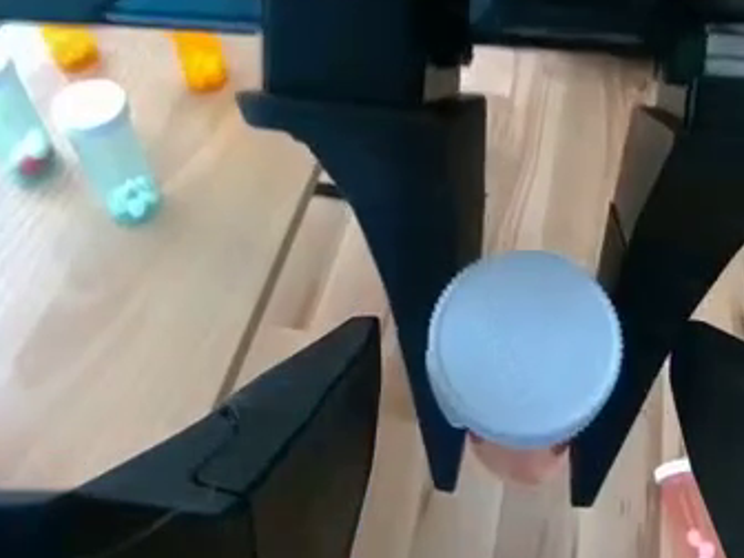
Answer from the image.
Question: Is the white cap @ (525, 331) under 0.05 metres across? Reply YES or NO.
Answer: YES

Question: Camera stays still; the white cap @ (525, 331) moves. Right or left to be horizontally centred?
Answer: left

